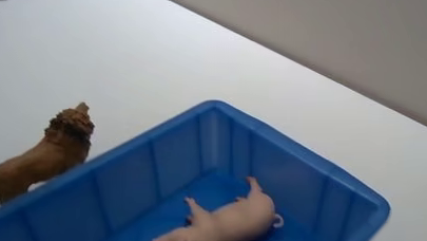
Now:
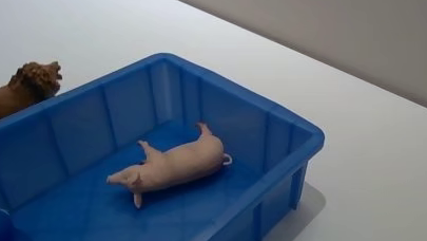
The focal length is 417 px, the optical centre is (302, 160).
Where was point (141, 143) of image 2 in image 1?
[188, 200]
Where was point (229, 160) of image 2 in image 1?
[280, 221]
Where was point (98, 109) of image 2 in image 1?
[145, 163]
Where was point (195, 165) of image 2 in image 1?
[245, 227]
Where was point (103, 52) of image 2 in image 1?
[146, 84]
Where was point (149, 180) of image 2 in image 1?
out of view
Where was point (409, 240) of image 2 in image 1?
out of view
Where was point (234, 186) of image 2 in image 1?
out of view
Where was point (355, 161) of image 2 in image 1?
[412, 220]
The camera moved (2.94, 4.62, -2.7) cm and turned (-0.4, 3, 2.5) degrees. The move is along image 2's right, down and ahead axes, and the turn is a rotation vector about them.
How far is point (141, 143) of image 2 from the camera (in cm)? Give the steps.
Same point in image 1: (188, 200)
Lens distortion: small
Without the rotation = (188, 200) rotated by (0.4, -3, -2.5) degrees = (166, 203)
Parallax in y = 203 − 143 = 60 px
Pixels from centre = 203 − 160 = 43 px
Depth = (focal length × move down − pixels from centre × move ahead) ÷ parallax = (417 × 4.62 − 43 × (-2.7)) ÷ 60 = (1926.54 − (-116.1)) ÷ 60 = 2042.64 ÷ 60 = 34.0 cm
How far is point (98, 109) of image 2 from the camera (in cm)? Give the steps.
Same point in image 1: (145, 163)
Lens distortion: small
Without the rotation = (145, 163) rotated by (0.4, -3, -2.5) degrees = (120, 168)
Parallax in y = 168 − 109 = 59 px
Pixels from centre = 168 − 160 = 8 px
Depth = (focal length × move down − pixels from centre × move ahead) ÷ parallax = (417 × 4.62 − 8 × (-2.7)) ÷ 59 = (1926.54 − (-21.6)) ÷ 59 = 1948.14 ÷ 59 = 33.0 cm
